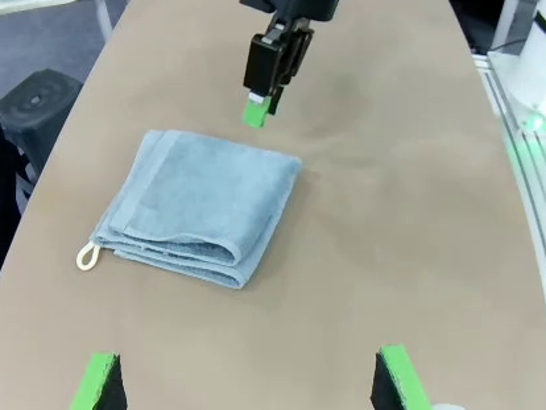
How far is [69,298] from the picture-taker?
457 mm

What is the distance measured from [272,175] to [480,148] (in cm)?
27.7

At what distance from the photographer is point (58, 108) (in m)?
1.35

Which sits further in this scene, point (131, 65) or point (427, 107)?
point (131, 65)

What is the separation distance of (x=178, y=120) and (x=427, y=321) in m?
0.39

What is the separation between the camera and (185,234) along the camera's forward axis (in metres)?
0.49

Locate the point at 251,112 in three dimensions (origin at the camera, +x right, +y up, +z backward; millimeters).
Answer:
(-22, 96, -489)

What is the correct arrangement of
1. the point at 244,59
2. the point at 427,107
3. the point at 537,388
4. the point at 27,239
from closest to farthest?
the point at 537,388 → the point at 27,239 → the point at 427,107 → the point at 244,59

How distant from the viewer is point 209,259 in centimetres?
47.3

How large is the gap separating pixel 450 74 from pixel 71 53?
2129 millimetres

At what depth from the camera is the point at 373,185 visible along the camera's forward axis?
543mm

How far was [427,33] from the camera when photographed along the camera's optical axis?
2.438 ft

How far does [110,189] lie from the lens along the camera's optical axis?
54.6 centimetres

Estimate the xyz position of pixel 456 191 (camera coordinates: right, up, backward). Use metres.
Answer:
(0.217, 0.017, -0.537)

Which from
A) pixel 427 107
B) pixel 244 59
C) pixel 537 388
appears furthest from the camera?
pixel 244 59

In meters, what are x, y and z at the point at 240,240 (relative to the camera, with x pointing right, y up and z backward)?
(-0.032, -0.035, -0.477)

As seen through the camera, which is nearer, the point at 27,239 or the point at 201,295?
the point at 201,295

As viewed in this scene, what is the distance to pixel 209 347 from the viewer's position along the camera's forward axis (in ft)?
1.40

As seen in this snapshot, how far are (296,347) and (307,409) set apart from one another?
0.06 m

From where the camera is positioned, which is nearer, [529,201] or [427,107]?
[427,107]

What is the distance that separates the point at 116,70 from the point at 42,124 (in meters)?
0.78

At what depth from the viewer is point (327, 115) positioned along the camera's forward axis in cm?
61.5

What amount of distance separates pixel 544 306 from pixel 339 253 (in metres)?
0.23
